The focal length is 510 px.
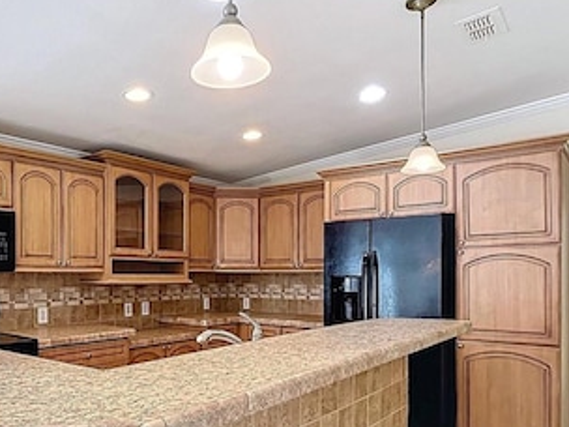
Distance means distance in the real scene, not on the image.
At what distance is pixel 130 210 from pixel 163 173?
48cm

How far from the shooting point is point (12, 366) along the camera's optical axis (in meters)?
1.34

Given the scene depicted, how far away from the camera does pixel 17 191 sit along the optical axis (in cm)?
326

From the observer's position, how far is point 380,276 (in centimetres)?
371

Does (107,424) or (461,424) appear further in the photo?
(461,424)

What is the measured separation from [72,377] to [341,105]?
9.05 ft

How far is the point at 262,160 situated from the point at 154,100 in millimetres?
1841

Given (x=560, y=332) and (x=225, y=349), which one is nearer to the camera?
(x=225, y=349)

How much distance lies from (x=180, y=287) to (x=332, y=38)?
10.5 feet

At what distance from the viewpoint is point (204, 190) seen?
16.2 ft

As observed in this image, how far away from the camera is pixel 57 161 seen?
353cm

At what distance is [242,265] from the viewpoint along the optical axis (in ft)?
16.4

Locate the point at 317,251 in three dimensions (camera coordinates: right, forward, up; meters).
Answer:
(0.26, 4.77, -0.38)

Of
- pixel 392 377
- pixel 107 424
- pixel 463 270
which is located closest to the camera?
pixel 107 424

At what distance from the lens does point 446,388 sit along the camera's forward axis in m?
3.49

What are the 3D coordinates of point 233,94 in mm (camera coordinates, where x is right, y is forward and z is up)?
(-344, 3225, 713)

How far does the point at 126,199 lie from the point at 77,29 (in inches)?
77.2

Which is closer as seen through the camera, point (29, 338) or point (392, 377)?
point (392, 377)

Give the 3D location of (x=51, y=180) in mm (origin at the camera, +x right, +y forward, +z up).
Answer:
(-1680, 3487, 230)

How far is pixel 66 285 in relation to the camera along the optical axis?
3884 mm

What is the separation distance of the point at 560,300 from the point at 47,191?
3397 mm

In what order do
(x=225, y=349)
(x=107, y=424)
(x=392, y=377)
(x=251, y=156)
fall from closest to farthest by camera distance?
(x=107, y=424) < (x=225, y=349) < (x=392, y=377) < (x=251, y=156)

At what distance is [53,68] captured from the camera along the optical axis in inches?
103
